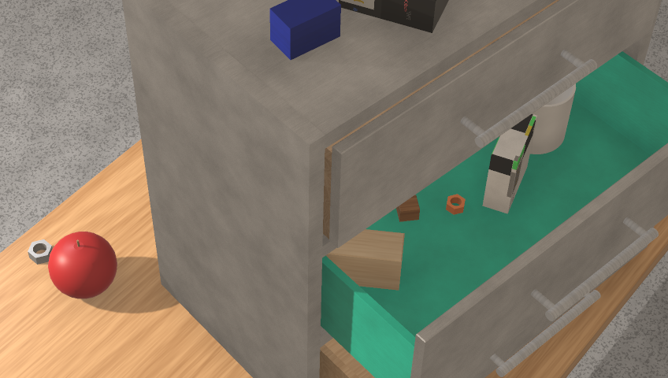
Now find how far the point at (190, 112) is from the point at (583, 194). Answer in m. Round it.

Approx. 0.5 m

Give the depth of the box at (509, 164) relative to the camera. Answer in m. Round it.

Approx. 1.4 m

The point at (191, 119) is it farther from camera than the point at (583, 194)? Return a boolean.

False

